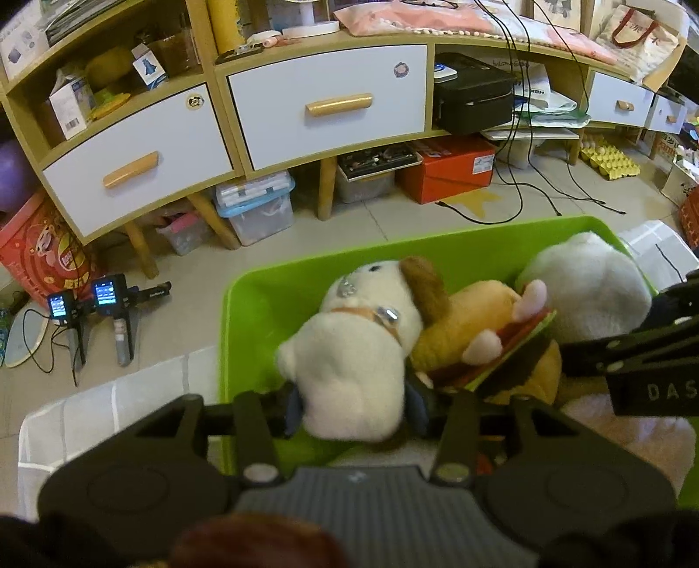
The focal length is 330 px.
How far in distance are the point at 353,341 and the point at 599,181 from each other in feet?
3.917

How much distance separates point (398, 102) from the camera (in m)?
0.548

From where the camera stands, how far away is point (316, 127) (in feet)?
1.781

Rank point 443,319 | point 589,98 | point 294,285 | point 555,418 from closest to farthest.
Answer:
point 555,418 → point 443,319 → point 294,285 → point 589,98

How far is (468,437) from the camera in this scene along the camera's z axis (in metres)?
0.071

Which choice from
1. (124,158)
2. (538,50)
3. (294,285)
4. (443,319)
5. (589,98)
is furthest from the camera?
(589,98)

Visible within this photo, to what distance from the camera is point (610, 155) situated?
900 mm

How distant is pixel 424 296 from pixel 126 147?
0.586 meters

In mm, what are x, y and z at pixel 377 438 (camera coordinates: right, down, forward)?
(8, 49, 109)

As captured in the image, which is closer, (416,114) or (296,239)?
(416,114)

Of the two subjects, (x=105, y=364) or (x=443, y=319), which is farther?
(x=105, y=364)

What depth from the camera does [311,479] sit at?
0.057m

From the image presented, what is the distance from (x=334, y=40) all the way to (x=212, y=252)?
0.549 metres

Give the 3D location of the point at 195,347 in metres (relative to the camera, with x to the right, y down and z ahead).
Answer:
(-0.324, 0.095, 0.591)

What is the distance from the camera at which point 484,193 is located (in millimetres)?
800

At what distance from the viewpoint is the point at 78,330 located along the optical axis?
0.549 metres

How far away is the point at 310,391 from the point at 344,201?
73.8cm

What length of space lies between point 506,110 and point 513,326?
684mm

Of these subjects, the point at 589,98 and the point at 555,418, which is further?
the point at 589,98

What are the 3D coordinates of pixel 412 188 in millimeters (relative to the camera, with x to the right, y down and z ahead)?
(139, -279, 770)

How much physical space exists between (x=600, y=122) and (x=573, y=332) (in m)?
1.056

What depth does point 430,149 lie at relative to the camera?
70.9 centimetres

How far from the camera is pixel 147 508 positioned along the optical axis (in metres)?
0.041
